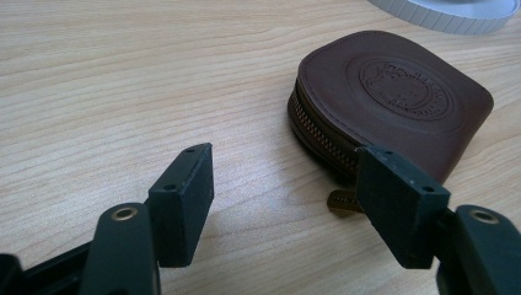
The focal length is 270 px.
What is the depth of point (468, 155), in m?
0.155
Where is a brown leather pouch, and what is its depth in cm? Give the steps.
Pixel: (380, 95)
Opposite edges: (304, 59), (457, 159)
Size in pixels = √((457 - 304)² + (159 - 59)²) = 183 px
Physical size ≈ 8.4 cm
Distance = focal length × physical size / size in pixels = 270 × 8.4 / 183 = 12.4 cm
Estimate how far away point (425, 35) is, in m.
0.228
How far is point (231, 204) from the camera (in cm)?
12.1
